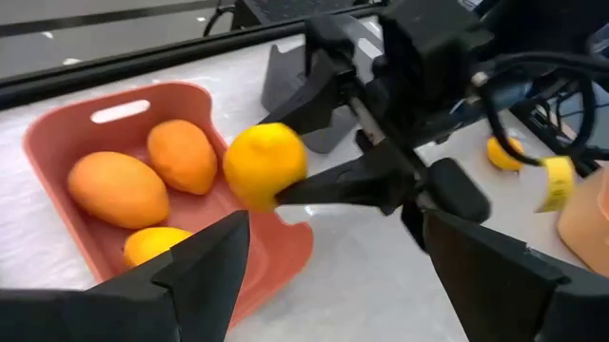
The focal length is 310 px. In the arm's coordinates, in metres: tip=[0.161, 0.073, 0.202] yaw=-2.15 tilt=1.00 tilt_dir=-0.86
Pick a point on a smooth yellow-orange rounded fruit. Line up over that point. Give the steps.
Smooth yellow-orange rounded fruit: pixel (181, 150)
Going straight down, the gripper lands at: (244, 302)
Gap right in the picture: about -0.069 m
Gap up in the picture: about 0.128 m
Picture right, in the arm's axes = (cos(yaw), sin(yaw)) = (cos(-2.15), sin(-2.15)) = (-0.547, -0.837)
Picture up, in the arm's axes = (-sin(yaw), cos(yaw)) = (0.837, -0.547)
Move = gap right * picture right + gap up * picture up = -0.069 * (-0.547, -0.837) + 0.128 * (0.837, -0.547) = (0.145, -0.012) m
New position = tip + move = (0.161, 0.073) + (0.145, -0.012) = (0.306, 0.061) m
Length of the move = sqrt(0.145^2 + (-0.012)^2) = 0.145 m
Lined up before the move (within 0.02 m)? 0.145 >= 0.02, so no
